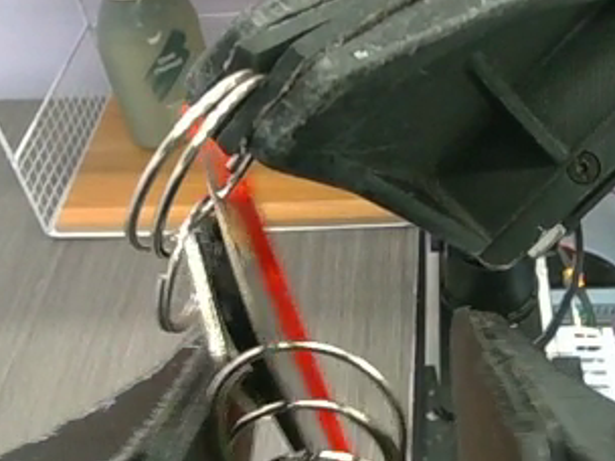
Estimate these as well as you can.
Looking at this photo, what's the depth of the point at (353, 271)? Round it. The camera is 0.60 m from the point at (353, 271).
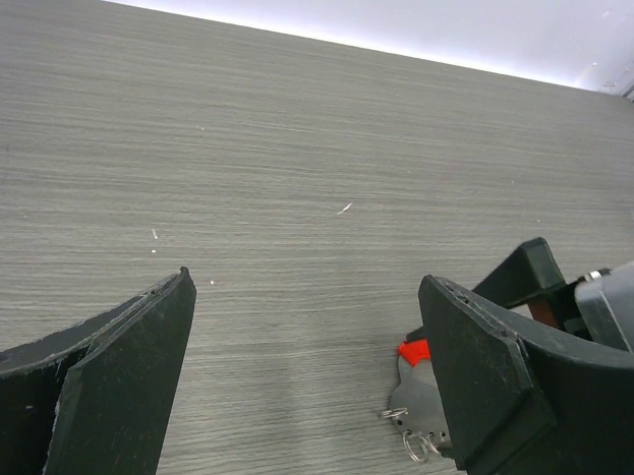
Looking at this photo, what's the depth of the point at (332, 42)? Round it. The camera is 0.61 m from the point at (332, 42).
